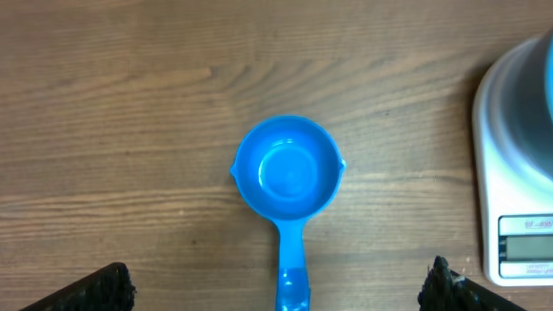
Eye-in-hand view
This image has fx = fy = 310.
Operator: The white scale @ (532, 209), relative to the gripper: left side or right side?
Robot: right
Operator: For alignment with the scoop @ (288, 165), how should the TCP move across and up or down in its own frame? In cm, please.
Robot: right 0.6, then down 5.2
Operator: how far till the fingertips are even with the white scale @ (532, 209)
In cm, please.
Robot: 15.2
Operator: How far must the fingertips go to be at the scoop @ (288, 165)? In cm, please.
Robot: 20.2
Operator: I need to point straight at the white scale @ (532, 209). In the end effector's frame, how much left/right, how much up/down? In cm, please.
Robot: right 21.5, then down 7.3
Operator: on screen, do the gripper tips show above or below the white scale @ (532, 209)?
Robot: below
